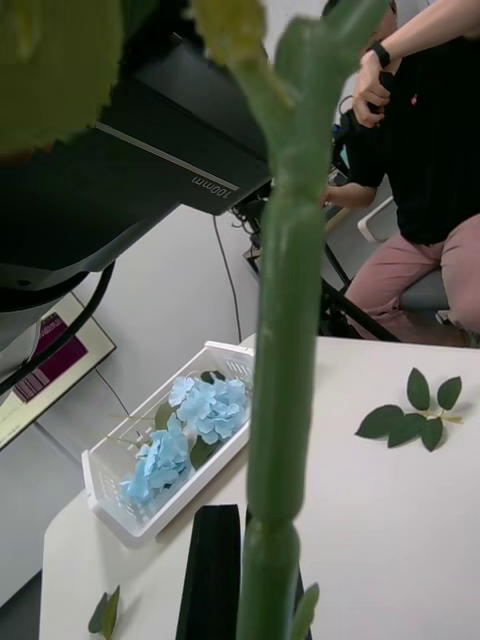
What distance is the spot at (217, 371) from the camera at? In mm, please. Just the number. 859
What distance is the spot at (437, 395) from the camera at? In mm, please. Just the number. 489
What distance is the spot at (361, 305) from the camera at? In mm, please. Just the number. 1431
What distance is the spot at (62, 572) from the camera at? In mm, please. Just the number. 718
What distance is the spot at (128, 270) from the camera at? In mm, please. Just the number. 2320
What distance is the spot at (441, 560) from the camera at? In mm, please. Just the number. 353
